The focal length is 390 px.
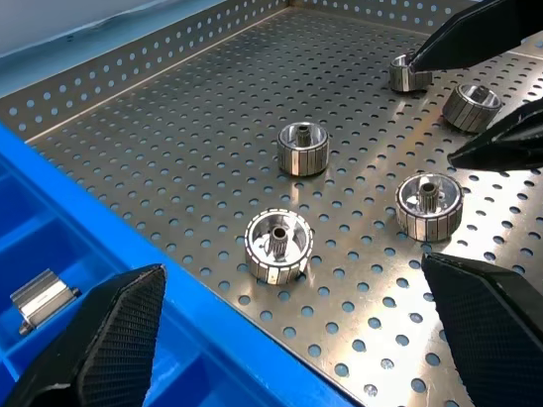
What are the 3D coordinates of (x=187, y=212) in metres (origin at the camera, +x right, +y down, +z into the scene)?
(-0.063, 0.007, 0.294)

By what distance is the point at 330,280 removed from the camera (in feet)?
0.779

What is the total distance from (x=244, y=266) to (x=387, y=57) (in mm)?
336

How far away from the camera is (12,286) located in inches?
8.02

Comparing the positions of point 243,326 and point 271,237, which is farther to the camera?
point 271,237

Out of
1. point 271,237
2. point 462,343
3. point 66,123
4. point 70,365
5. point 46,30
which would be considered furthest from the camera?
point 46,30

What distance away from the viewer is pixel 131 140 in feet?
1.206

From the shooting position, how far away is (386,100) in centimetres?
39.5

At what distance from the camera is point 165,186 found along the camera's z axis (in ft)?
1.039

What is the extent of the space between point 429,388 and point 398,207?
0.376 ft

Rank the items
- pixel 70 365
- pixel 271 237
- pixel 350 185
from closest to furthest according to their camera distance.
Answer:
1. pixel 70 365
2. pixel 271 237
3. pixel 350 185

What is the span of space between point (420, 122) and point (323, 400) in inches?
12.09

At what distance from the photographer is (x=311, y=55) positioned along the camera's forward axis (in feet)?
1.556

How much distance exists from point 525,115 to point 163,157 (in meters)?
0.269

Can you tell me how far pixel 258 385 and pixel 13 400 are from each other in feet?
0.273

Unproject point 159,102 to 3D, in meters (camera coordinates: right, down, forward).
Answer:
(-0.120, -0.108, 0.415)

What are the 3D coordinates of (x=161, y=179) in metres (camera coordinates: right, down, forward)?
(-0.092, -0.020, 0.323)

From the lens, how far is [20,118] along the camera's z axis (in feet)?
1.200

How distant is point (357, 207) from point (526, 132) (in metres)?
0.136

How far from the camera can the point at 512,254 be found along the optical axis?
0.248 meters

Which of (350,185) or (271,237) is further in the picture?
(350,185)

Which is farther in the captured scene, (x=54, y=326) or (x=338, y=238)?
(x=338, y=238)

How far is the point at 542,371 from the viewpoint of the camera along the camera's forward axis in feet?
0.204
